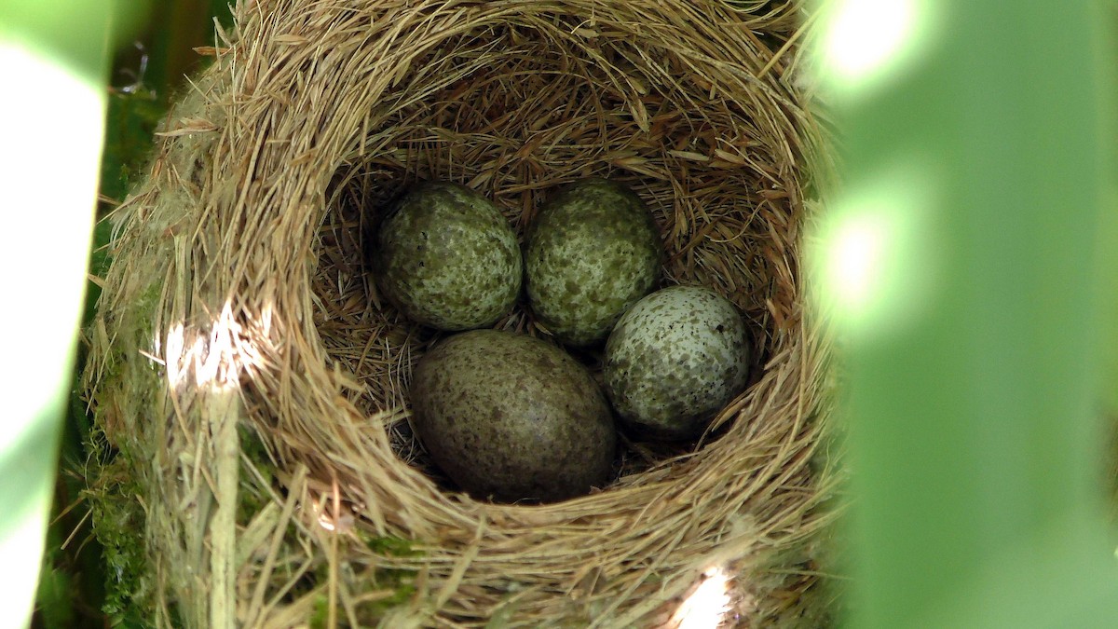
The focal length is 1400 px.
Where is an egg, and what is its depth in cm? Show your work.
Pixel: (511, 417)
Edge pixels: (415, 371), (611, 465)
Size in the image = √((611 − 415)² + (465 − 371)²) = 217 px
True size ≈ 2.3 cm
Distance from the camera = focal length × true size / size in the image = 1400 × 2.3 / 217 = 14.8 cm
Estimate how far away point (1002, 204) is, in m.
0.064
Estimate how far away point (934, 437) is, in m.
0.064
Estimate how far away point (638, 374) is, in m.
0.155
